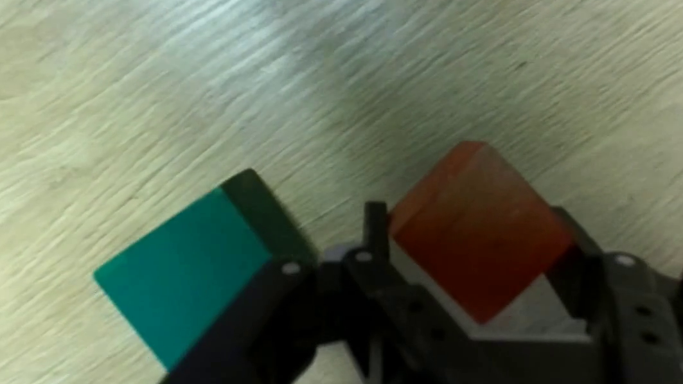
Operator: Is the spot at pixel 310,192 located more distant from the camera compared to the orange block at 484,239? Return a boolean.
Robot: True
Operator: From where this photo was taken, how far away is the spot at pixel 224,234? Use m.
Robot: Around 0.149 m.
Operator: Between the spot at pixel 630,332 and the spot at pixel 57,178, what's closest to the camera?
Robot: The spot at pixel 630,332.
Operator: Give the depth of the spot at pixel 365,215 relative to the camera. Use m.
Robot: Around 0.154 m.
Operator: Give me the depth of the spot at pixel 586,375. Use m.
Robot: Around 0.084 m.
